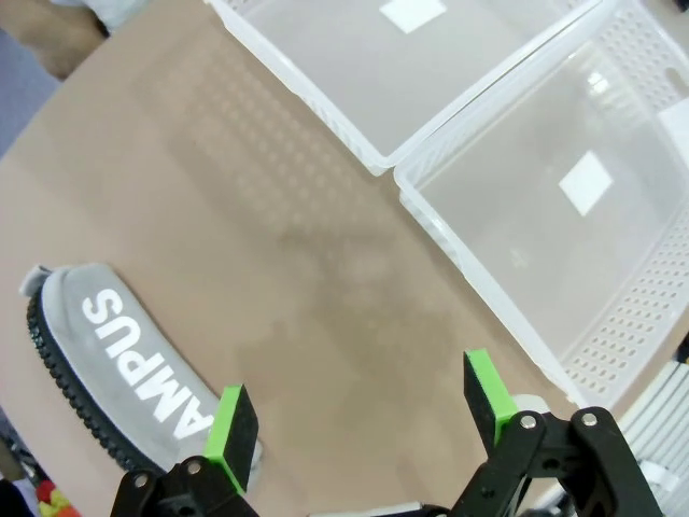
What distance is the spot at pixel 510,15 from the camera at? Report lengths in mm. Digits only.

283

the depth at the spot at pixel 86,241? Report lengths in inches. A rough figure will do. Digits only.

11

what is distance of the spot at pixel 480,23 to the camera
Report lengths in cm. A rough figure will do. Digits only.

28

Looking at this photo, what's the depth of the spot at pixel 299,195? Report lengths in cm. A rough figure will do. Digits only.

28

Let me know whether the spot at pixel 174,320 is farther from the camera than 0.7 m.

no

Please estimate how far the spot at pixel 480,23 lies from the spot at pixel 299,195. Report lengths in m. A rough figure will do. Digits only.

0.22

